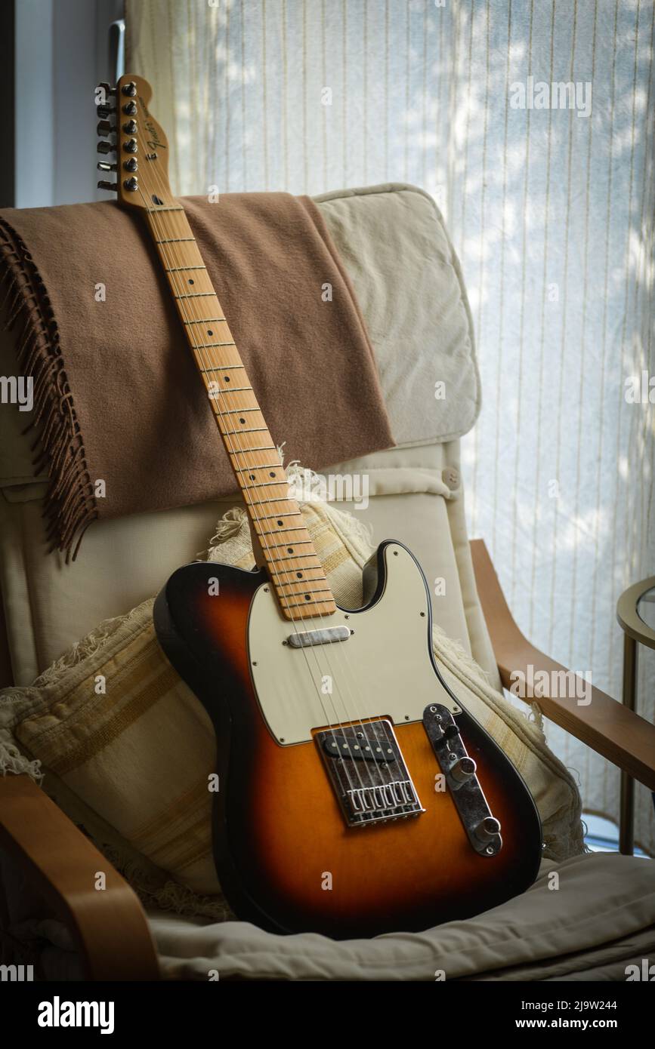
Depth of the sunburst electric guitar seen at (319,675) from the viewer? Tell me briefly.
Roughly 1.38 m.

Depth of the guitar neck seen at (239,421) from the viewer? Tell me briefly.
Roughly 1.48 m.

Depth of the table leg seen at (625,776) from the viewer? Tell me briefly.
Roughly 1.68 m.

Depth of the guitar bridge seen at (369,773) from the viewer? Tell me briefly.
Roughly 1.34 m.

